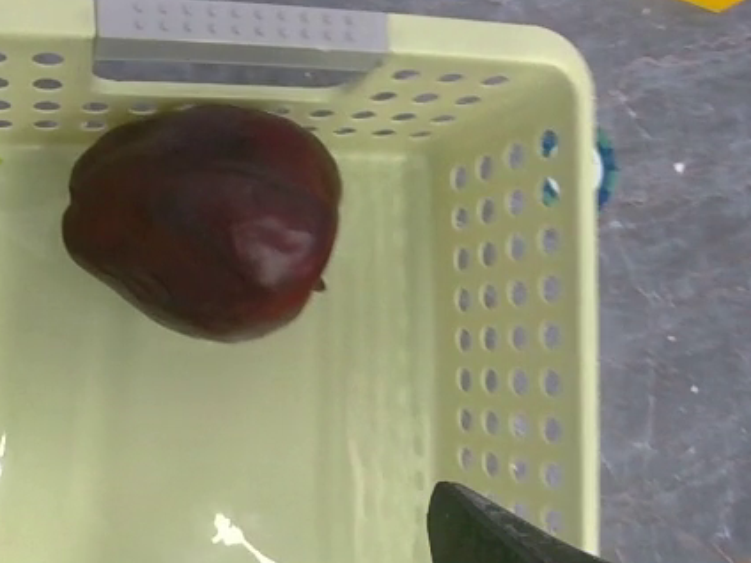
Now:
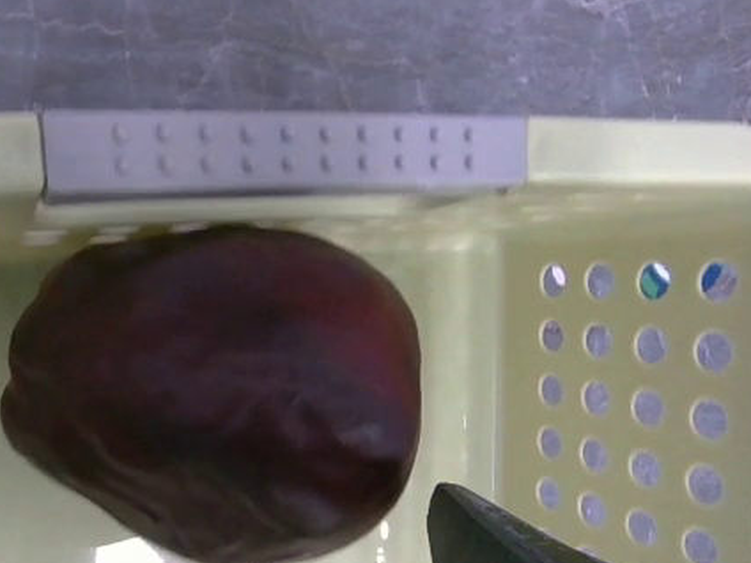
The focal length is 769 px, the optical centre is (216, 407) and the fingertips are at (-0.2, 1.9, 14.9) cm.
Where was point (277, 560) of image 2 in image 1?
[242, 316]
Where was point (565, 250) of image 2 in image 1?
[463, 153]
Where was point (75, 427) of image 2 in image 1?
[111, 223]
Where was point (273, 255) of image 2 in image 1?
[241, 114]
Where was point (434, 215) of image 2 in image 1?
[357, 106]
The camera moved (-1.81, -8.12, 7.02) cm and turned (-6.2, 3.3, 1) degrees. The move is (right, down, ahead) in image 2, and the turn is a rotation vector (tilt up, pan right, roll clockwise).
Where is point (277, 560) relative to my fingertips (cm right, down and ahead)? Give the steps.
Same point in image 1: (242, 316)
Lens distortion: small
Corrected for the turn = (242, 316) rotated by (6.2, -3.3, -1) degrees = (195, 230)
Shift in y = 230 - 560 = -330 px
Pixels from centre = 230 - 407 = -177 px
Depth = (focal length * move down - pixels from centre * move ahead) / shift = (769 * (-8.12) - (-177) * 7.02) / (-330) = (-6244.28 - (-1242.54)) / (-330) = -5001.74 / (-330) = 15.2 cm
Right of the camera = (x - centre x) * depth / focal length = (277 - 216) * 15.2 / 769 = 1.2 cm
Down from the camera = (y - centre y) * depth / focal length = (560 - 407) * 15.2 / 769 = 3.0 cm
Offset = (right, down, depth) - fingertips = (1.2, 3.0, 15.2) - (-0.2, 1.9, 14.9) = (1.4, 1.1, 0.3) cm
Would the fingertips close on that exact spot? yes
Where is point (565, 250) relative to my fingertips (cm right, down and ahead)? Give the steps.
Same point in image 1: (463, 153)
Lens distortion: small
Corrected for the turn = (463, 153) rotated by (6.2, -3.3, -1) degrees = (419, 58)
Shift in y = 58 - 250 = -192 px
Pixels from centre = 58 - 407 = -349 px
Depth = (focal length * move down - pixels from centre * move ahead) / shift = (769 * (-8.12) - (-349) * 7.02) / (-192) = (-6244.28 - (-2449.98)) / (-192) = -3794.3 / (-192) = 19.8 cm
Right of the camera = (x - centre x) * depth / focal length = (565 - 216) * 19.8 / 769 = 9.0 cm
Down from the camera = (y - centre y) * depth / focal length = (250 - 407) * 19.8 / 769 = -4.0 cm
Offset = (right, down, depth) - fingertips = (9.0, -4.0, 19.8) - (-0.2, 1.9, 14.9) = (9.2, -5.9, 4.9) cm
Would the fingertips close on that exact spot? no
